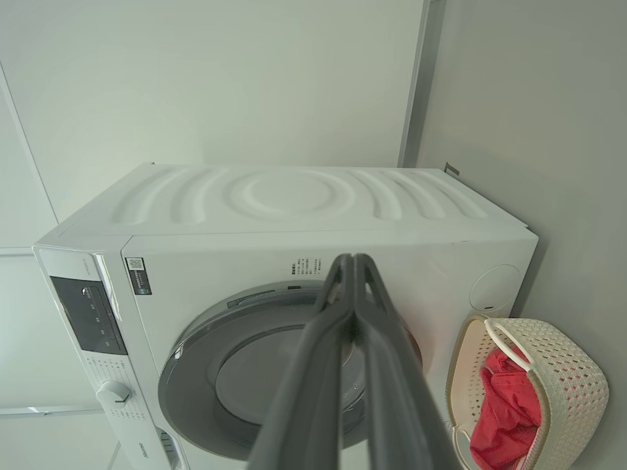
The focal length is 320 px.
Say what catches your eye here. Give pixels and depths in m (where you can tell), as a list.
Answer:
- door (185, 384): 0.552 m
- basket (577, 384)

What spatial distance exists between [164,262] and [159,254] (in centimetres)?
1.7

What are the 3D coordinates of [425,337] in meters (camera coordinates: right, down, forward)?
(0.211, 0.193, 0.576)

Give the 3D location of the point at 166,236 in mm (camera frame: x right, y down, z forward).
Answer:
(-230, 4, 526)

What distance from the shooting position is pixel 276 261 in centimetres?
51.5

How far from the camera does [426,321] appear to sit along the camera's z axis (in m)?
0.561

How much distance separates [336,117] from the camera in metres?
1.028

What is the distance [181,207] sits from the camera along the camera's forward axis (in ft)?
1.987

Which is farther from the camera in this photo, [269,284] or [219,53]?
[219,53]

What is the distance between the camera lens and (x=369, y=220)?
57.4cm

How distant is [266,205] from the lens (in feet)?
2.087

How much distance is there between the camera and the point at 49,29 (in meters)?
0.847

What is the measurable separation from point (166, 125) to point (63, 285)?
0.594 meters

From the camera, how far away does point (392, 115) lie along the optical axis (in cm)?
102.1

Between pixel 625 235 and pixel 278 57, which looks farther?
pixel 278 57

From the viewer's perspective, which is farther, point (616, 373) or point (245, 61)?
point (245, 61)

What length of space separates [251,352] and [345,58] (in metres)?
0.842

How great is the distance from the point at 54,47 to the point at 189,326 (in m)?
0.825
